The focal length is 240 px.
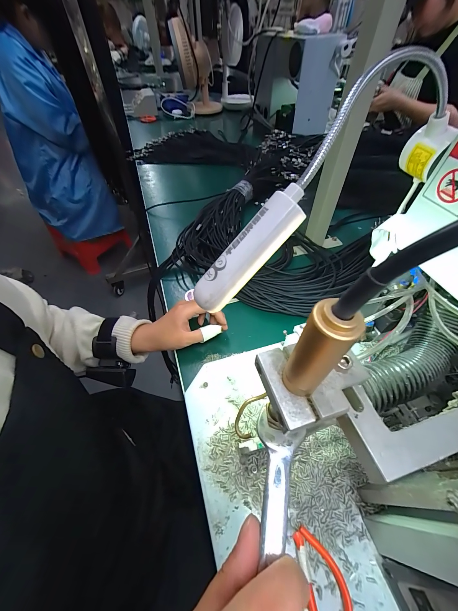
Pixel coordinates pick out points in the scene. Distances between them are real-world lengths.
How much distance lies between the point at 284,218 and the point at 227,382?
0.251m

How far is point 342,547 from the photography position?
227 millimetres

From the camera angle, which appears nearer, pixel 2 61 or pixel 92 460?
pixel 92 460

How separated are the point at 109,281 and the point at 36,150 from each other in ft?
2.303

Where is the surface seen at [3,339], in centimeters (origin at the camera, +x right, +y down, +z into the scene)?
(-19.2, 2.9, 20.3)

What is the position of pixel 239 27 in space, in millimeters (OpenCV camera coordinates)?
(66, -1735, 1483)

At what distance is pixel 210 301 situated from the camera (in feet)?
0.470

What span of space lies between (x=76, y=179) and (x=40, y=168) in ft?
0.504

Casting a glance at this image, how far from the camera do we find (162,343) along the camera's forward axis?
1.124 ft

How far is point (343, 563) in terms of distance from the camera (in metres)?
0.220

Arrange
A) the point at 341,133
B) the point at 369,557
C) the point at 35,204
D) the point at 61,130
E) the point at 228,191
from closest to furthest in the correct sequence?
the point at 369,557 → the point at 341,133 → the point at 228,191 → the point at 61,130 → the point at 35,204

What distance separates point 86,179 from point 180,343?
1.419 m

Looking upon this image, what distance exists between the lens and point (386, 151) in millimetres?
739

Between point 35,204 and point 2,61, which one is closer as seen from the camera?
point 2,61

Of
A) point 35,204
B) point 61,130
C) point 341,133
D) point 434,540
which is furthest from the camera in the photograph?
point 35,204

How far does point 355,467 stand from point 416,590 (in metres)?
0.089

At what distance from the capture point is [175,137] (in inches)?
41.34

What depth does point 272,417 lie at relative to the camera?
0.535ft

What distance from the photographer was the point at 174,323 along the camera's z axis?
0.338 meters

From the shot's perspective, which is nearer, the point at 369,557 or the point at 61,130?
the point at 369,557

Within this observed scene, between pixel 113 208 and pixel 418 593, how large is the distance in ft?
5.795

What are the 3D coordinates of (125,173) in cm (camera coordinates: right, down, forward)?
(-45.7, -58.0, 104.5)

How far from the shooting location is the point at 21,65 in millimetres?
938
